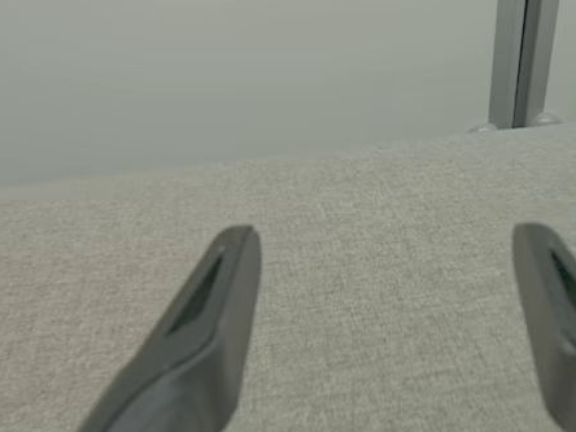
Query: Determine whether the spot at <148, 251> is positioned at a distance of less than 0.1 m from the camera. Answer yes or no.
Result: No.
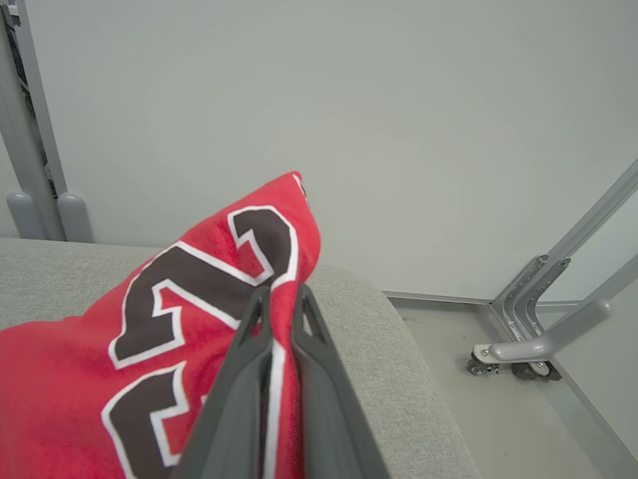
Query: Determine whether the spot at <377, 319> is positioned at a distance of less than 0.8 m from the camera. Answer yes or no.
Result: Yes.
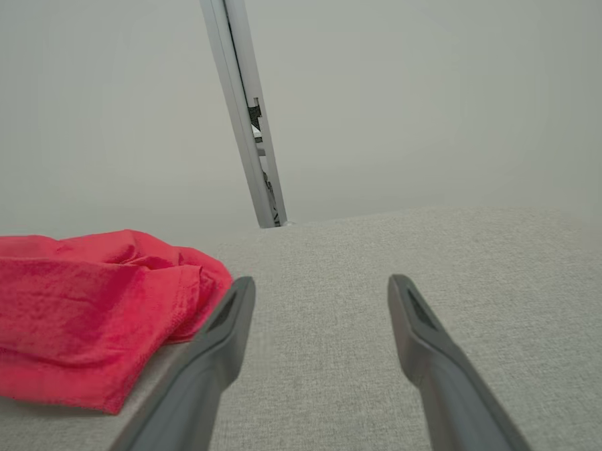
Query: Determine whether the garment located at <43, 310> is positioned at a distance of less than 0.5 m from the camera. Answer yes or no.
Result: Yes.
